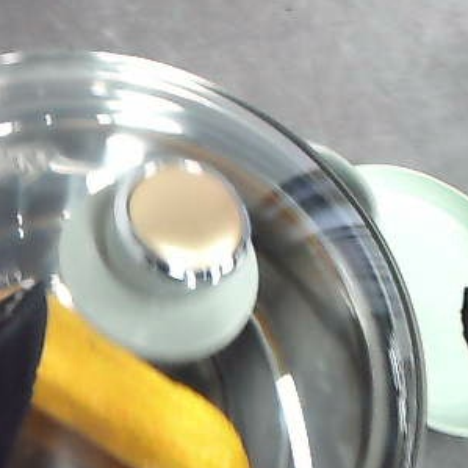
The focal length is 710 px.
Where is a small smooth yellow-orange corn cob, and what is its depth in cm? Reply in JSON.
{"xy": [138, 407], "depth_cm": 26.2}
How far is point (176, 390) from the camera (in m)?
0.275
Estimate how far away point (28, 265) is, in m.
0.327
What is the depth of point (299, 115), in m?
0.583
